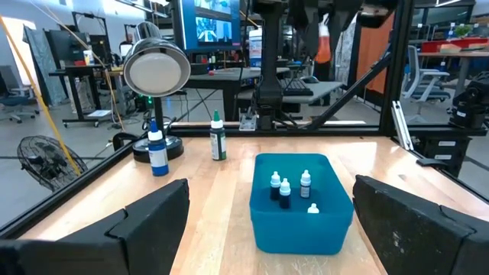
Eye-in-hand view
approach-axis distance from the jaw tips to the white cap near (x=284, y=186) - 26 centimeters
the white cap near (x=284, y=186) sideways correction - 5 centimeters to the right
